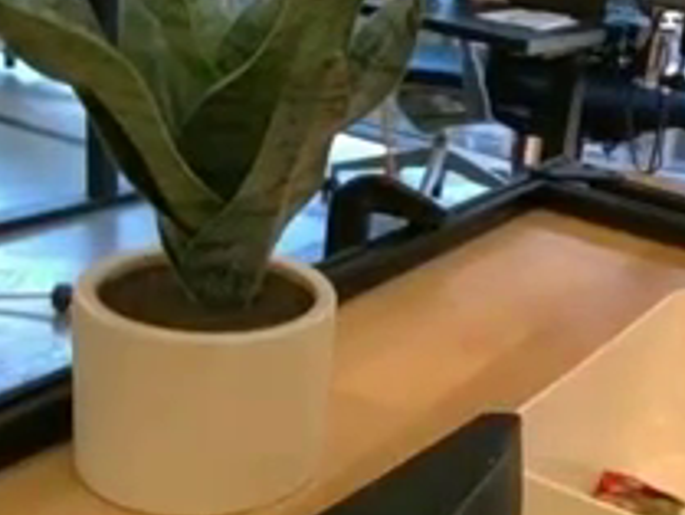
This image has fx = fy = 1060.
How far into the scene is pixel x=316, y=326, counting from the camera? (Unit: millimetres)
415
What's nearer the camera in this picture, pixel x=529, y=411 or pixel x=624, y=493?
pixel x=529, y=411
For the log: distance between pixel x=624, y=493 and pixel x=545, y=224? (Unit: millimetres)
411
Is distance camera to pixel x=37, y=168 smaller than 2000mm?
no
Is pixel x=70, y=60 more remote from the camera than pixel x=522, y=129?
no
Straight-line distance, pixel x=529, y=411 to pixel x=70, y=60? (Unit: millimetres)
179
